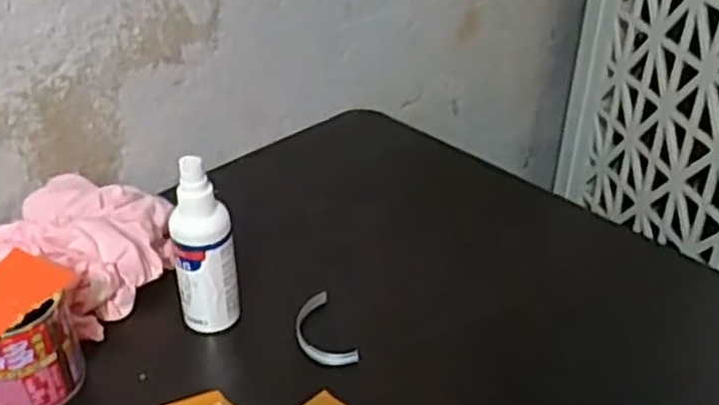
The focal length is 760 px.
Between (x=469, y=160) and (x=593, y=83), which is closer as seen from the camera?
(x=469, y=160)

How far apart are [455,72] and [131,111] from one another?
441 millimetres

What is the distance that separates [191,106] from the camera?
26.52 inches

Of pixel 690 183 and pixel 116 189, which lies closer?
pixel 116 189

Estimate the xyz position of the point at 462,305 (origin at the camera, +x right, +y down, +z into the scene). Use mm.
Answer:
(107, 107, 786)

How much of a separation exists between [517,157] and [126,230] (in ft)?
2.27

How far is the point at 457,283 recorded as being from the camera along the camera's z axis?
78.5 centimetres

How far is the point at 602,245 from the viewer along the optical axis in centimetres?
68.2

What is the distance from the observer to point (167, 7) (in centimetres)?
61.5

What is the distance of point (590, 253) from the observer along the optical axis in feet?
2.27

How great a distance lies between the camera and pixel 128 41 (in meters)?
0.60

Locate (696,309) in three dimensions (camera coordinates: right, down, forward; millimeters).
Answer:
(273, 86, 611)

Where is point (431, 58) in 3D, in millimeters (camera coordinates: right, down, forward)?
(84, -168, 896)

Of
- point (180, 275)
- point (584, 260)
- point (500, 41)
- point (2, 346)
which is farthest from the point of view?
point (500, 41)

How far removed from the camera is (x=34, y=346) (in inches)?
17.43

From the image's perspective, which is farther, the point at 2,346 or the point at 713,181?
the point at 713,181

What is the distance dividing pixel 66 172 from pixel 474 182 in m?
0.38

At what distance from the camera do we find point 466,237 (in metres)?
0.77

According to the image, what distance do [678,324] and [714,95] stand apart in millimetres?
242

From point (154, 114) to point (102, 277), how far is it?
0.586 ft

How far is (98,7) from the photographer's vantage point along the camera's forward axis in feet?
1.88

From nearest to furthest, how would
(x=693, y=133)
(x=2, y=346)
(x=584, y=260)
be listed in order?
1. (x=2, y=346)
2. (x=584, y=260)
3. (x=693, y=133)

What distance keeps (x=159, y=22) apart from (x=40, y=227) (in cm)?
19.2
